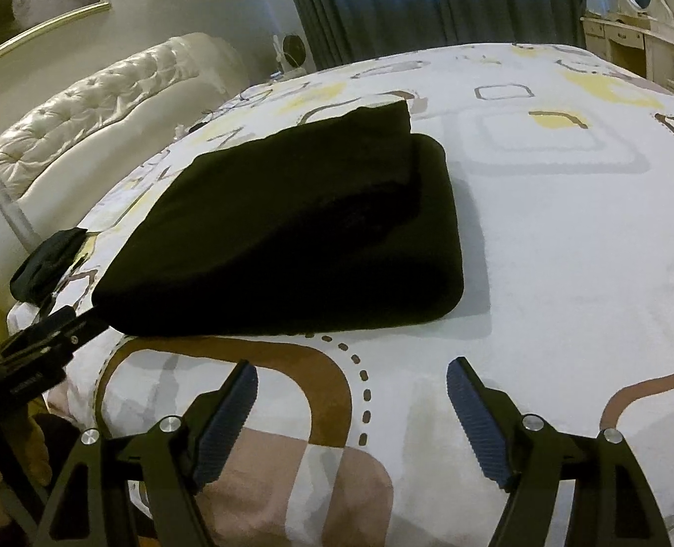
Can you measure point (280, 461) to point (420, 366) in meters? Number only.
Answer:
0.087
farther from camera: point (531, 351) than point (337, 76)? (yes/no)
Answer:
No.
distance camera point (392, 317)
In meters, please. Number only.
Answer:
0.175
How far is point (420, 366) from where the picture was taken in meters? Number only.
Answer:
0.147
